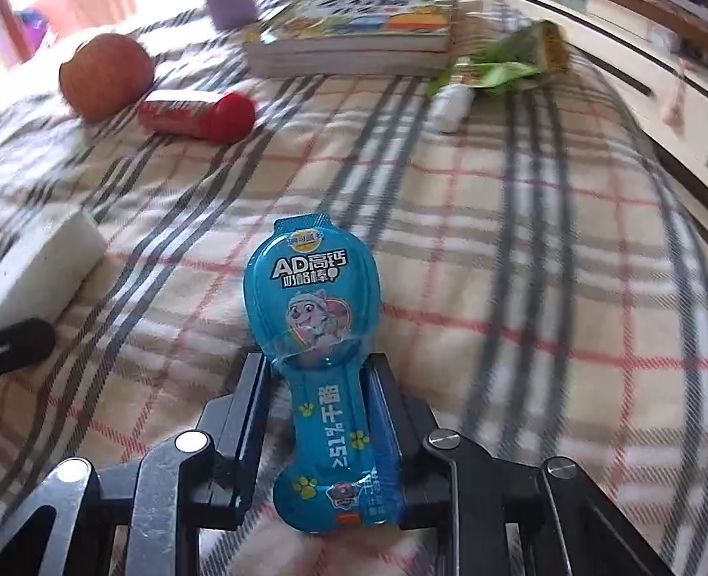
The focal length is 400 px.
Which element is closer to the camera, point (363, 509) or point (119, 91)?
point (363, 509)

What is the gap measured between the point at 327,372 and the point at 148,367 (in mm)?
72

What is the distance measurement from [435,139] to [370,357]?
0.423 ft

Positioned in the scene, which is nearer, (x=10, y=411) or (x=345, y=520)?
(x=345, y=520)

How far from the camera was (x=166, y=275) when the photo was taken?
0.158m

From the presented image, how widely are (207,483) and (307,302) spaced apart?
2.40 inches

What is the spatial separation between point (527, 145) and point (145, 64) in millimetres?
326

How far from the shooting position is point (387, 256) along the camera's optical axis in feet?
0.496

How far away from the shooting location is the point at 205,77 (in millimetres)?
288

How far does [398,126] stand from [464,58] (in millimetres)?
64

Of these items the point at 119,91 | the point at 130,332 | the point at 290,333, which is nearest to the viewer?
the point at 290,333

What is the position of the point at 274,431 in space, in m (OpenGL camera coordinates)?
(-0.024, -0.045, -0.118)

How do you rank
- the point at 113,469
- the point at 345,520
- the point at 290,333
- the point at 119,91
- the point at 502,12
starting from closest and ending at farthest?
the point at 113,469
the point at 345,520
the point at 290,333
the point at 119,91
the point at 502,12

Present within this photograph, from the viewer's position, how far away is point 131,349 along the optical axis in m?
0.137

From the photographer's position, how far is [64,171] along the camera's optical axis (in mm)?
235

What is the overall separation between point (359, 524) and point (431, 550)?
22 millimetres

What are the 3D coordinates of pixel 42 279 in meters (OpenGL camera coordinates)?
(-0.136, 0.002, -0.137)

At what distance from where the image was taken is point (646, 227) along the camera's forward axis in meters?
0.137

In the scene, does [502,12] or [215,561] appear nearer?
[215,561]

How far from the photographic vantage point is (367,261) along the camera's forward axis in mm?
122

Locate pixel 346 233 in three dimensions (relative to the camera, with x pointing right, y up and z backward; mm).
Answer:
(-2, 17, -124)

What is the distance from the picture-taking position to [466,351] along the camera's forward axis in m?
0.126

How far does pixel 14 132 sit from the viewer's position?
321 mm
